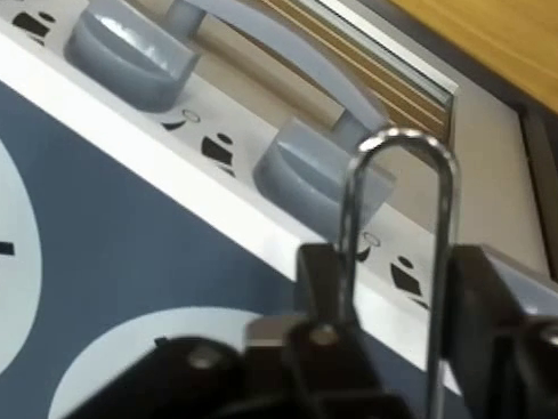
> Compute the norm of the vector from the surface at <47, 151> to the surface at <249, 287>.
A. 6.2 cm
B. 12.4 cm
A
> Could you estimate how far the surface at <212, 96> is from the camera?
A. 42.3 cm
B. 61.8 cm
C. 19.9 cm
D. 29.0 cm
D
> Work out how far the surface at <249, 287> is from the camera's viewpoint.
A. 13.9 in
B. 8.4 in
B
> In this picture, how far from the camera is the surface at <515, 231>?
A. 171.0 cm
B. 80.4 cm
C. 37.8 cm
C
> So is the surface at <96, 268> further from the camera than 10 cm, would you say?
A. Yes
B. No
A
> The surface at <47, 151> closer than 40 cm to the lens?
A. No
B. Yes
B
